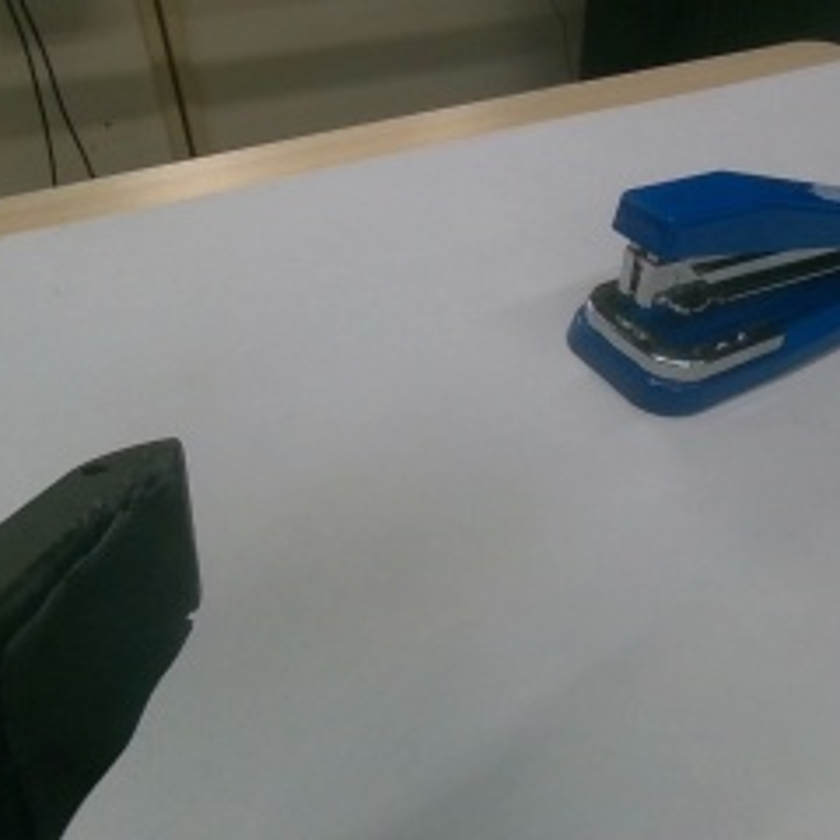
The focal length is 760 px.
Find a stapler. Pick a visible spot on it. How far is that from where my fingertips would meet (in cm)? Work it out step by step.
Where the fingertips would meet: at (530, 470), depth ~ 11.4 cm
Stapler: at (768, 271), depth ~ 24.9 cm
Forward = object depth - fingertip depth = 24.9 - 11.4 = 13.5 cm
Right of the fingertips ~ 9.0 cm
Down from the fingertips ~ -5.7 cm
Straight-line distance = sqrt(forward**2 + right**2 + down**2) = sqrt(13.5**2 + 9.0**2 + (-5.7)**2) = 17.2 cm
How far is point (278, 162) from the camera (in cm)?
43.7
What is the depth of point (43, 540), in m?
0.069
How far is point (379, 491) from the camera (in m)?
0.211
